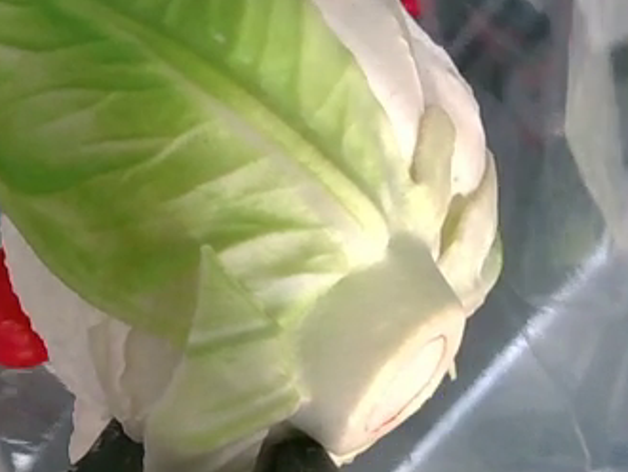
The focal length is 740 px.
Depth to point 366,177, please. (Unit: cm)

11.8 centimeters.

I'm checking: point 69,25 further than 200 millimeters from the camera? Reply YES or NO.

NO.

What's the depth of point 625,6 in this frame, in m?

0.315 meters.

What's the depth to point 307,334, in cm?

10.8 centimeters.

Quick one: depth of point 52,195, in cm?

10.1 centimeters.

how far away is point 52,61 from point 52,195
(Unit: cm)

1.8 centimeters.

